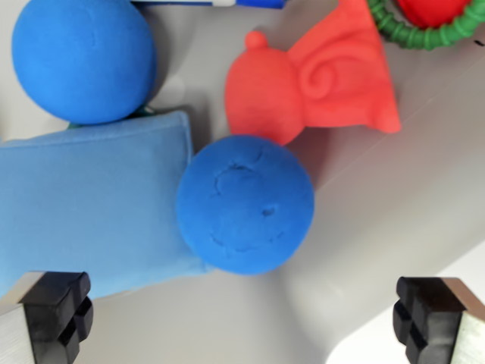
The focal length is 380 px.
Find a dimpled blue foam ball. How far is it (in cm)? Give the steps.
Pixel: (245, 199)
Opposite edges: (215, 266), (273, 143)
Apparent size = √((273 − 215)² + (266 − 143)²) = 136 px
Physical size ≈ 5.5 cm
Distance = focal length × physical size / apparent size = 380 × 5.5 / 136 = 15.4 cm
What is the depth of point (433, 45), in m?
0.185
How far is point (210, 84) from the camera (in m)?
0.211
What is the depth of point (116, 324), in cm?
20.9
